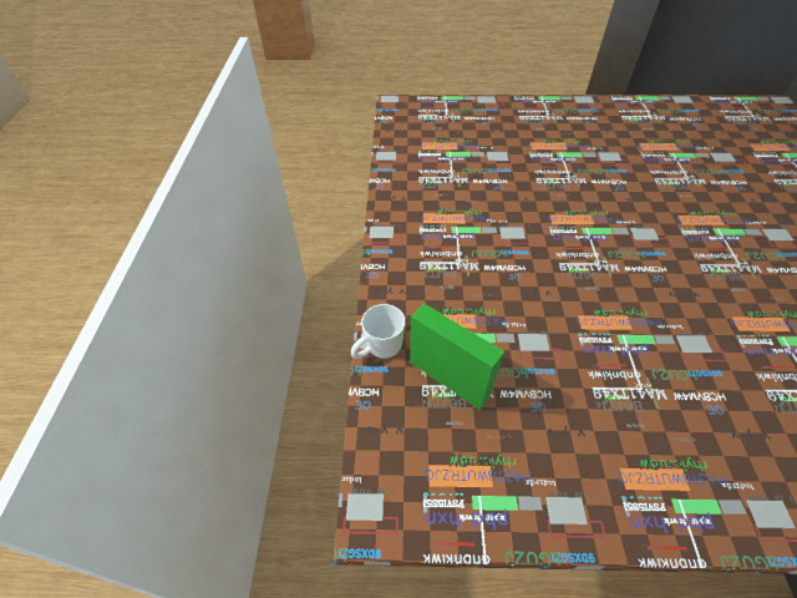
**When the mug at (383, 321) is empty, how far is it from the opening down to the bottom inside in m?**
0.056 meters.

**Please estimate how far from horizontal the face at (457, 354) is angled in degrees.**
89 degrees.

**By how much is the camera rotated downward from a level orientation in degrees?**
51 degrees.

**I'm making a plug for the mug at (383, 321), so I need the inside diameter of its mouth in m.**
0.068 meters.

